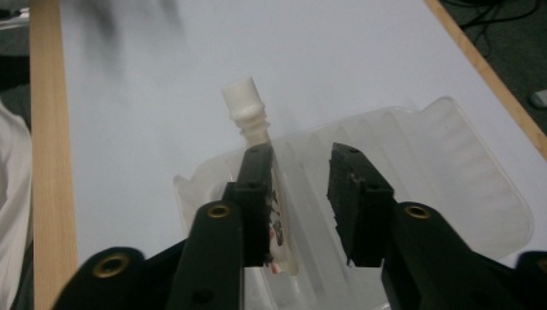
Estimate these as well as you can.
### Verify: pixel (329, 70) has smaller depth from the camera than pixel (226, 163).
no

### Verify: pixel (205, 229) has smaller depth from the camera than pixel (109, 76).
yes

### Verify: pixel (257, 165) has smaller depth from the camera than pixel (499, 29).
yes

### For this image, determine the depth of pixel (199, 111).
0.324m

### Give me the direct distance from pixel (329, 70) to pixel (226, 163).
0.195m

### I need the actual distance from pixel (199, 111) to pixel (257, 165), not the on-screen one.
0.251m

